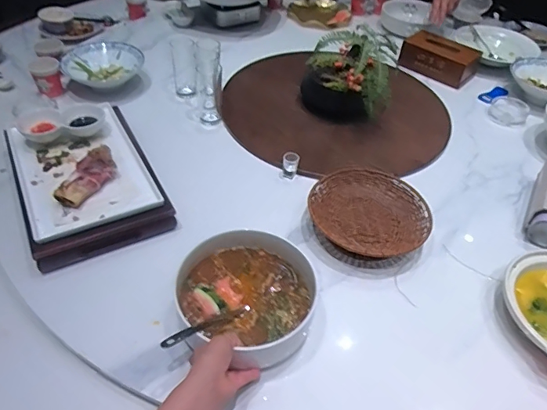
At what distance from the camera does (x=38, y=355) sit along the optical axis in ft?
2.62

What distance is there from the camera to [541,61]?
1.40m

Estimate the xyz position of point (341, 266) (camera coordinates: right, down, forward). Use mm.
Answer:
(132, 120, 870)

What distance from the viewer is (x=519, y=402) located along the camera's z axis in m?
0.70

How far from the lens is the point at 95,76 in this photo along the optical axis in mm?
1236

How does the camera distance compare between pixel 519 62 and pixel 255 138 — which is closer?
pixel 255 138

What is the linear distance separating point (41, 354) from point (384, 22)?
5.102 feet

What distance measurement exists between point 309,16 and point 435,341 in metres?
1.37

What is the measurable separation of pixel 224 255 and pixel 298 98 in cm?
59.3

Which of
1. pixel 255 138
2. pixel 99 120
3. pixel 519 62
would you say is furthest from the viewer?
pixel 519 62

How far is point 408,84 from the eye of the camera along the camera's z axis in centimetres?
138.1

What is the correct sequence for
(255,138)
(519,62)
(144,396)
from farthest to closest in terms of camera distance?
(519,62) > (255,138) > (144,396)

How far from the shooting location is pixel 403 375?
2.430 ft

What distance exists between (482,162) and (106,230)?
905 mm

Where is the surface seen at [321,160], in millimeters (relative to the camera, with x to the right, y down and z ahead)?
(120, -113, 1118)

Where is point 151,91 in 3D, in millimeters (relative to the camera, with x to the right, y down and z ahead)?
(-342, -320, 1255)

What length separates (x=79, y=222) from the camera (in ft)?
2.67

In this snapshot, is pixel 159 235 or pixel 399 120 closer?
pixel 159 235

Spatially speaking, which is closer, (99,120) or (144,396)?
(144,396)

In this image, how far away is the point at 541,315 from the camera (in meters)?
0.78

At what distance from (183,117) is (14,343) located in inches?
25.71

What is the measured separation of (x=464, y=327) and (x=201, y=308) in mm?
467

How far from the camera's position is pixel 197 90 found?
1.23 metres
